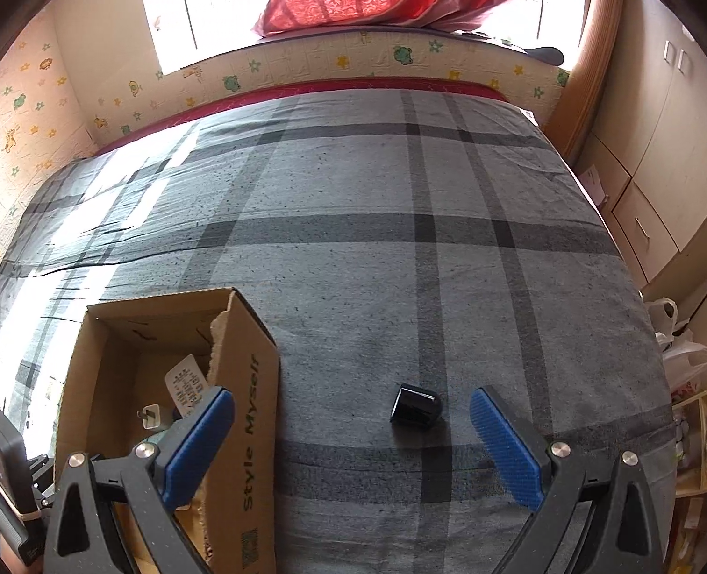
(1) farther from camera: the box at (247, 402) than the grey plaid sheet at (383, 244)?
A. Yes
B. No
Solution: B
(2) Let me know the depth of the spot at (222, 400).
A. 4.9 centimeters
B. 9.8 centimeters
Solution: B
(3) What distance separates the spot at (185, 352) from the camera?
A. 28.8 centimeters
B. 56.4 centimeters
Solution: A
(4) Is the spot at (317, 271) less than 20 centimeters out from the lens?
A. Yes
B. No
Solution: B
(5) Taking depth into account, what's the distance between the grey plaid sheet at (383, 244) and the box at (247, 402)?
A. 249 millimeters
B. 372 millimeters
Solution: A
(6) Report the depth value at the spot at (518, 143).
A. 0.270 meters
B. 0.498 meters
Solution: B
